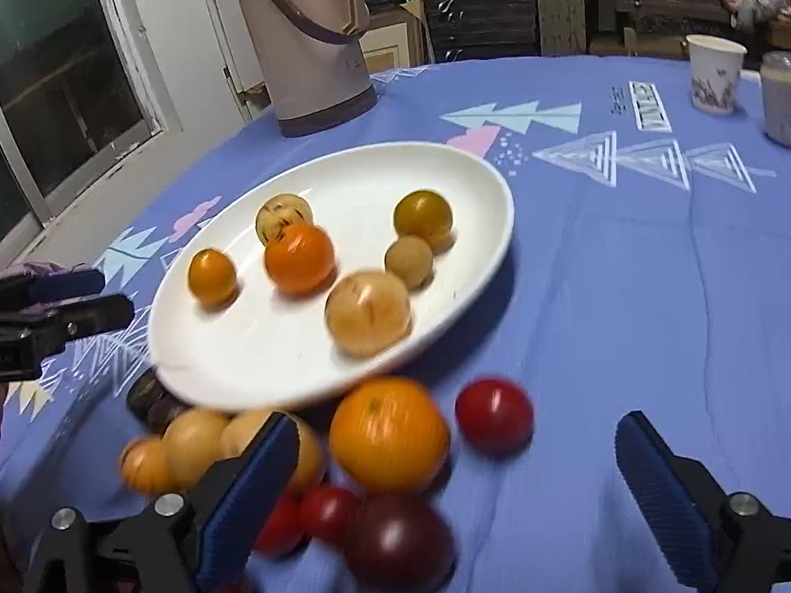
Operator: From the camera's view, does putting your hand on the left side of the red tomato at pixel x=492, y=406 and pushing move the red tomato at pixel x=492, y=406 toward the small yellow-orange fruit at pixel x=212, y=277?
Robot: no
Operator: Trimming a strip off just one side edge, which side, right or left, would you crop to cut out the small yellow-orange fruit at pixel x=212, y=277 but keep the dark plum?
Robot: left
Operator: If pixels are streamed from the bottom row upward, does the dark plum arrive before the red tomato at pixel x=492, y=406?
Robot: yes
